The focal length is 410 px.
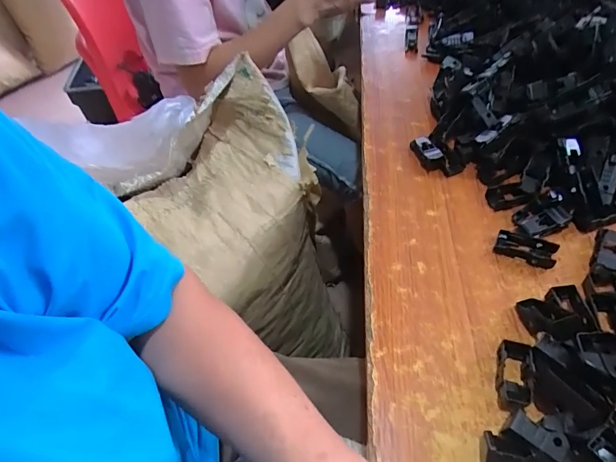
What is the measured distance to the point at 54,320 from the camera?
21.0 centimetres

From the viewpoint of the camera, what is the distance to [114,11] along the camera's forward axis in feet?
2.83

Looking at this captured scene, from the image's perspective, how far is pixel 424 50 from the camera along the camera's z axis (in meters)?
0.68

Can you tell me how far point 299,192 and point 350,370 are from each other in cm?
24.7

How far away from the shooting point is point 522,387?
318mm

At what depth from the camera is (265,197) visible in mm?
538

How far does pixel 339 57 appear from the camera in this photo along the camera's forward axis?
886 mm

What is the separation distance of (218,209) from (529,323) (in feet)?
1.19

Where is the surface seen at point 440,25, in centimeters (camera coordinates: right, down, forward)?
(22.1, -34.5, 68.4)

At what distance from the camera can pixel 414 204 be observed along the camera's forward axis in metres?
0.46

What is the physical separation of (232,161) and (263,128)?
0.06m

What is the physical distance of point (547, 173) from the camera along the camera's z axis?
0.44 meters

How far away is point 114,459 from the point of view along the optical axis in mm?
218

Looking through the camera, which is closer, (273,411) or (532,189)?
(273,411)

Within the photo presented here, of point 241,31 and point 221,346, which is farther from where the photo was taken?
point 241,31

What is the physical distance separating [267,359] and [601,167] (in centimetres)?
38.6

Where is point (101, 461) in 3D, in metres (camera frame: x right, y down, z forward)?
(-0.107, 0.120, 0.212)

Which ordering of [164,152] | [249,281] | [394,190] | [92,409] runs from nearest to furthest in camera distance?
[92,409] < [394,190] < [249,281] < [164,152]

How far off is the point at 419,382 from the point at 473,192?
231 millimetres

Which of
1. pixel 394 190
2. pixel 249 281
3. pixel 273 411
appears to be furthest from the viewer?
pixel 249 281

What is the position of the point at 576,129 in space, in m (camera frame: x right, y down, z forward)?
(0.289, -0.109, 0.439)

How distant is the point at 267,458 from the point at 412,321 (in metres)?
0.17

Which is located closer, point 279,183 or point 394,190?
point 394,190
